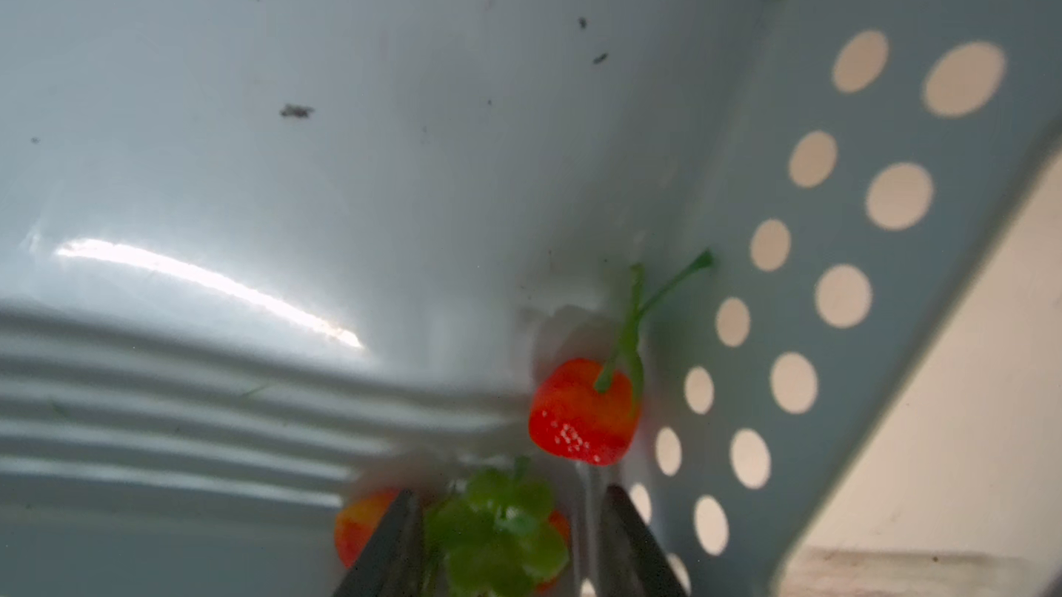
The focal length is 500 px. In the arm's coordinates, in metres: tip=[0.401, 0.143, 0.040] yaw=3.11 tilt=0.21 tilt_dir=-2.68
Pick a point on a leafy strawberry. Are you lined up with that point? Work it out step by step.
Leafy strawberry: at (582, 424)
Going straight down, the gripper lands at: (476, 427)
Offset right in the image ≈ 0.020 m
Offset up in the image ≈ 0.013 m
Image right, in the arm's axes = (cos(yaw), sin(yaw)) = (cos(3.11), sin(3.11)) = (-1.000, 0.032)
Image up, in the arm's axes = (-sin(yaw), cos(yaw)) = (-0.032, -1.000)
Move = offset right * image right + offset up * image up = 0.020 * (-1.000, 0.032) + 0.013 * (-0.032, -1.000) = (-0.020, -0.012) m
Target = tip + move = (0.401, 0.143) + (-0.020, -0.012) = (0.381, 0.131) m
Distance to move = sqrt((-0.020)^2 + (-0.012)^2) = 0.023 m
Lined up (within 0.02 m)? 0.023 >= 0.02, so no
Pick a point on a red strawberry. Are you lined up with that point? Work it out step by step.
Red strawberry: at (360, 517)
Going straight down, the gripper lands at: (476, 427)
Offset right in the image ≈ -0.028 m
Offset up in the image ≈ -0.018 m
Image right, in the arm's axes = (cos(yaw), sin(yaw)) = (cos(3.11), sin(3.11)) = (-1.000, 0.032)
Image up, in the arm's axes = (-sin(yaw), cos(yaw)) = (-0.032, -1.000)
Move = offset right * image right + offset up * image up = -0.028 * (-1.000, 0.032) + (-0.018) * (-0.032, -1.000) = (0.029, 0.017) m
Target = tip + move = (0.401, 0.143) + (0.029, 0.017) = (0.430, 0.160) m
Distance to move = sqrt(0.029^2 + 0.017^2) = 0.034 m
Lined up (within 0.02 m)? 0.034 >= 0.02, so no
